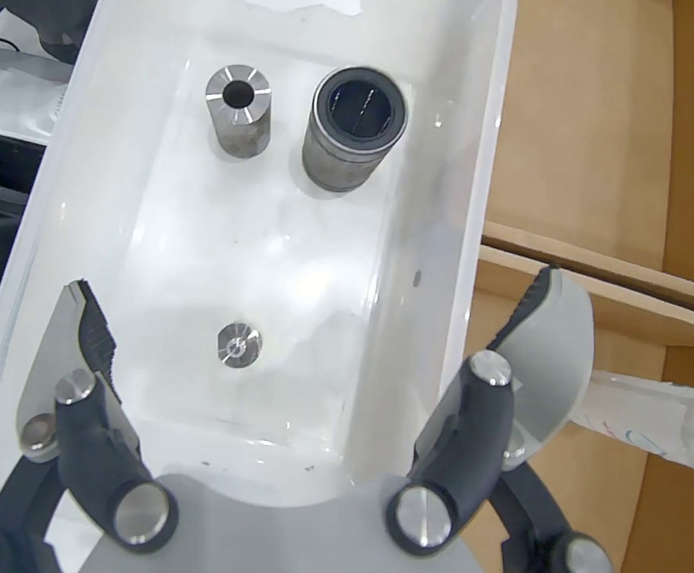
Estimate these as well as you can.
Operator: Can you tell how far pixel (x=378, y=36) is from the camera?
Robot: Approximately 23.5 centimetres
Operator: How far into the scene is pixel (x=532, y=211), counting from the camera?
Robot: Approximately 28.5 centimetres
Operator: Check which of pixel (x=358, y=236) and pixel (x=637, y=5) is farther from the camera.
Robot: Pixel (x=637, y=5)
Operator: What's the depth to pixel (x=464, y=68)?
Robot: Approximately 21.2 centimetres
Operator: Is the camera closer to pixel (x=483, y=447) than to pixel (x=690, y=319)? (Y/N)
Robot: Y
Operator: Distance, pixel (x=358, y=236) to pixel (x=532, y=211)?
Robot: Approximately 13.2 centimetres
